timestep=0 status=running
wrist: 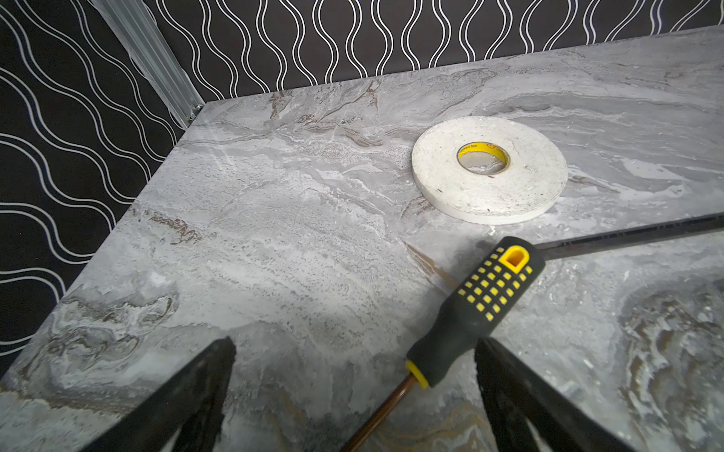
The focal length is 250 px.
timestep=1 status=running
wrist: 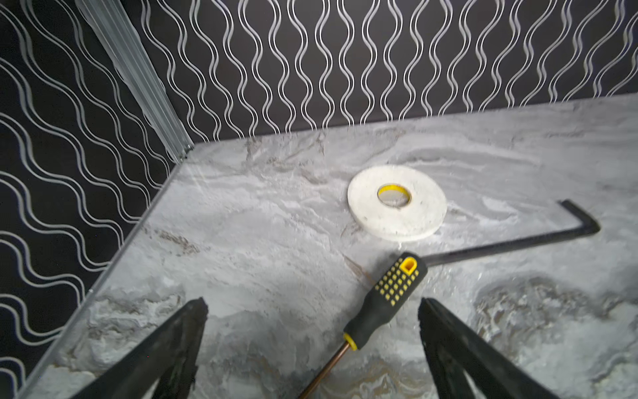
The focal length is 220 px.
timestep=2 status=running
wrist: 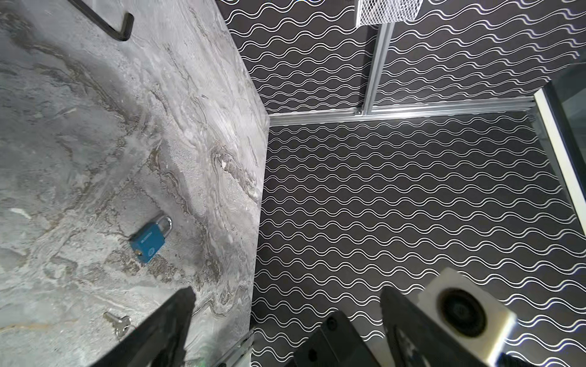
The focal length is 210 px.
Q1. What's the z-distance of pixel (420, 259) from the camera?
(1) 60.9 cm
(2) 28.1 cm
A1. 1

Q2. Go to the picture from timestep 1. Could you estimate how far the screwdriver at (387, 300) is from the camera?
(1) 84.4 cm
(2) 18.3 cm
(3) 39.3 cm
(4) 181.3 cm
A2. 2

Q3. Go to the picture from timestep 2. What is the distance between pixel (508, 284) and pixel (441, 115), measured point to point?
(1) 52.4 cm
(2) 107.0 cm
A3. 1

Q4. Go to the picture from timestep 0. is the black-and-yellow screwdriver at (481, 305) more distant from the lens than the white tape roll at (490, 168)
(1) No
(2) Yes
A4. 1

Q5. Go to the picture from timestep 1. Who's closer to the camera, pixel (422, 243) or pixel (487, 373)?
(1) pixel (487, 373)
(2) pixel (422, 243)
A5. 1

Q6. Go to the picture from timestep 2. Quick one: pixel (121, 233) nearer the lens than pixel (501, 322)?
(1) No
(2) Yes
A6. 1

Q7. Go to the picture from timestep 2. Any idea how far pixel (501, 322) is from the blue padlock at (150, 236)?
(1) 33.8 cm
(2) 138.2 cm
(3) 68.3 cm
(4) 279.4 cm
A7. 1

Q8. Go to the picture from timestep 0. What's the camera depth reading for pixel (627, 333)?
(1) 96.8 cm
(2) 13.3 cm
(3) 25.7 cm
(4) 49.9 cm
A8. 2

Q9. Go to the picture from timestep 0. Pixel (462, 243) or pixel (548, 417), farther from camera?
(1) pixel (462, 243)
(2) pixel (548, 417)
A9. 1

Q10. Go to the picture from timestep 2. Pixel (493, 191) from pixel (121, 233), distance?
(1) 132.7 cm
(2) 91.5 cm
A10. 2

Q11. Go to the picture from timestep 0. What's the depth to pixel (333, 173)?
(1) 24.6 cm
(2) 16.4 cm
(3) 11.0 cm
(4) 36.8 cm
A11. 1

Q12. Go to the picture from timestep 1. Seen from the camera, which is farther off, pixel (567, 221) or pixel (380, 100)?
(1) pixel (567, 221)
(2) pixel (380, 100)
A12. 2

